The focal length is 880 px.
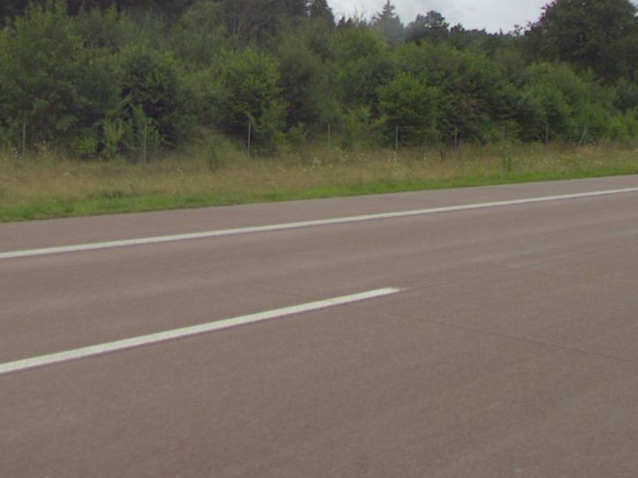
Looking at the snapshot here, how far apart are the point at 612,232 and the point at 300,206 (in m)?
4.94

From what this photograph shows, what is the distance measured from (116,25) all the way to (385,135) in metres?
14.8

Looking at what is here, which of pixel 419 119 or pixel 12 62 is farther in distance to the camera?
pixel 419 119

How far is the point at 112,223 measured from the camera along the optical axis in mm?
12760

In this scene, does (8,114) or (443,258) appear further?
(8,114)

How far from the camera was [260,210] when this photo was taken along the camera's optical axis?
1527 cm

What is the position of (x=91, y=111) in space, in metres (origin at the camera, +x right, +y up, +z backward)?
(-8.84, 4.76, -33.52)

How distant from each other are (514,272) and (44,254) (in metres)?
4.93

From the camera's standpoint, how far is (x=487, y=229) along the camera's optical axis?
43.8ft

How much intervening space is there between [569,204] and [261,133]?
72.4 ft

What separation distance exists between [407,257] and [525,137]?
160 ft

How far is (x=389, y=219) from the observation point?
569 inches

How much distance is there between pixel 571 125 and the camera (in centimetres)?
5828

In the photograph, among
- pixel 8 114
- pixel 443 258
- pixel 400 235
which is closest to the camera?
pixel 443 258

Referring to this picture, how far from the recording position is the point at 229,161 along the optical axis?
32.1 metres

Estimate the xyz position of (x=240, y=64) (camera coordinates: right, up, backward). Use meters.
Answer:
(-3.45, 7.53, -39.42)

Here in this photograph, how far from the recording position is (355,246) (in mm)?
11071

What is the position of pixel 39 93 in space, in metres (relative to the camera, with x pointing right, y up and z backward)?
(-10.93, 5.41, -33.16)

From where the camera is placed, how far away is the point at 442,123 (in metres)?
49.0

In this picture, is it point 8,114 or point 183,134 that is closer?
point 8,114

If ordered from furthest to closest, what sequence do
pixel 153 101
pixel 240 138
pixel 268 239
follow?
1. pixel 240 138
2. pixel 153 101
3. pixel 268 239

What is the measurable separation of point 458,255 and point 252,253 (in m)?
2.31

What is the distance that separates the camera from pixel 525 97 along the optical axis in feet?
181
